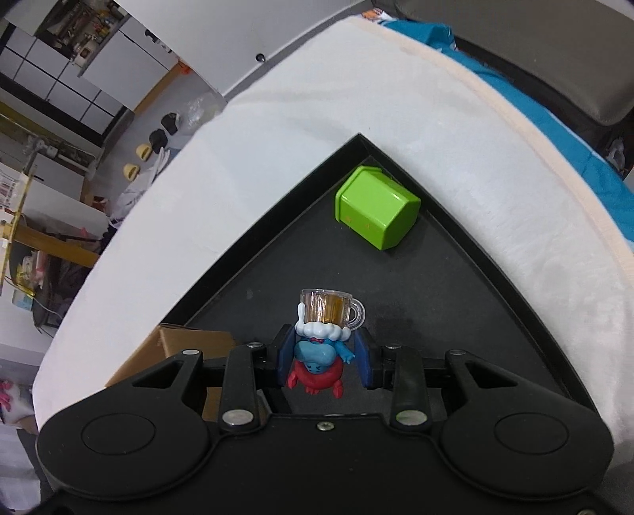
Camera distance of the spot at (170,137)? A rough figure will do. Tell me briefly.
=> Close to 1.35 m.
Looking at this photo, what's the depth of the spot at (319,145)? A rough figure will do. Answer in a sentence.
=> The spot at (319,145) sits about 0.30 m away.
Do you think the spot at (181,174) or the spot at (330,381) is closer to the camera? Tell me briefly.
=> the spot at (330,381)
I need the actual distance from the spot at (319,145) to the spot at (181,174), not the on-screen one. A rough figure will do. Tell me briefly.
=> Just about 0.25 m.
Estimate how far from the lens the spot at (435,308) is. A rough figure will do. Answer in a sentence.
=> I'd say 0.20 m.
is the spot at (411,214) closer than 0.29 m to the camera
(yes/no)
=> yes
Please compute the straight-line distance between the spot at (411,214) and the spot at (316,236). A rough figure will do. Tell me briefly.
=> About 0.09 m apart.
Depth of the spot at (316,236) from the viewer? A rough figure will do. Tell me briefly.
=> Depth: 0.26 m.
